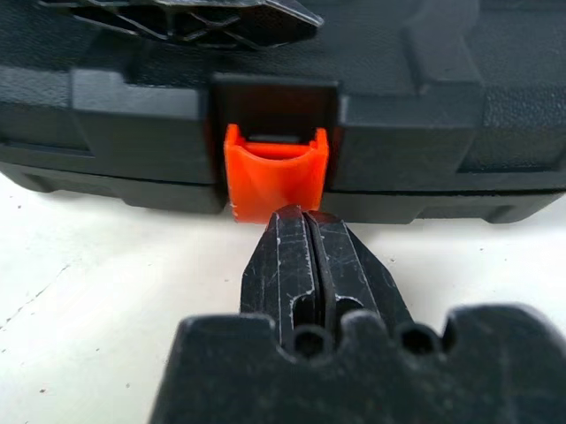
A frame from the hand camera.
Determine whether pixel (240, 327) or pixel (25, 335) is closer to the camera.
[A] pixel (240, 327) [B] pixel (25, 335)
A
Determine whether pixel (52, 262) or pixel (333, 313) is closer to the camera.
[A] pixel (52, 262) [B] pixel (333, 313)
B
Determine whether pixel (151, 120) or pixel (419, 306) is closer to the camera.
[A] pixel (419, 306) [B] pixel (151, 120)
B
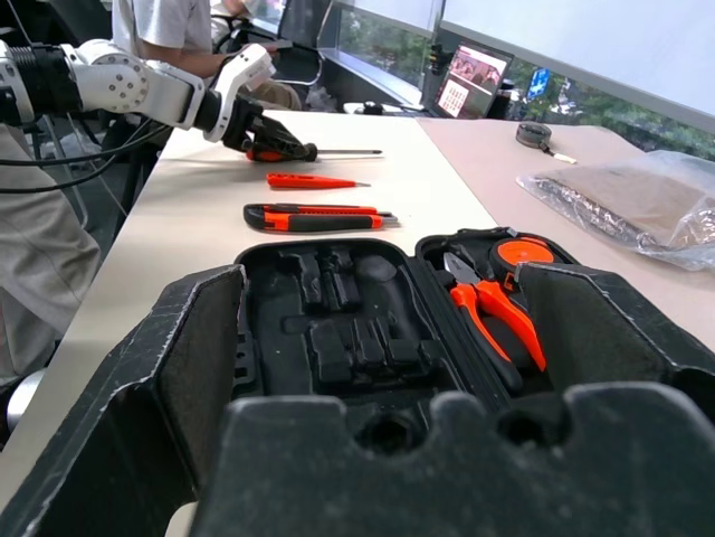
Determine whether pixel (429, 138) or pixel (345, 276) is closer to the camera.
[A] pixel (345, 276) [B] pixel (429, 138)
A
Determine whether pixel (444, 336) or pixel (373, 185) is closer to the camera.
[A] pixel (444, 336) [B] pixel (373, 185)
A
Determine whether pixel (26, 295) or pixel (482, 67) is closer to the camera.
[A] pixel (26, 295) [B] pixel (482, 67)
A
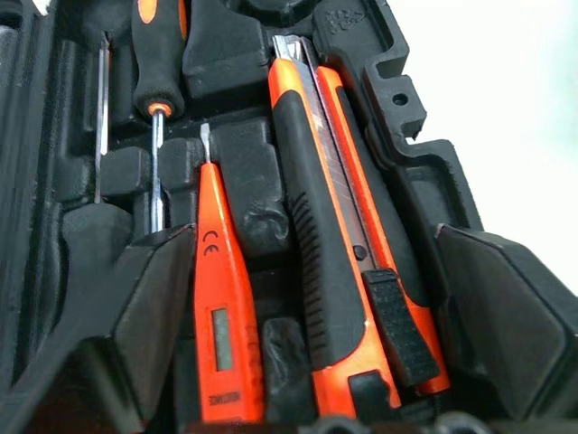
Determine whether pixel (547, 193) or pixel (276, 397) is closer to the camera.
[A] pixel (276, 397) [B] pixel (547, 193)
A
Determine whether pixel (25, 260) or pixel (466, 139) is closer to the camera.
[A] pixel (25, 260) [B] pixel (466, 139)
A
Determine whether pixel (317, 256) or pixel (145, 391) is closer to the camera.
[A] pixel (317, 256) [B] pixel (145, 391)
B
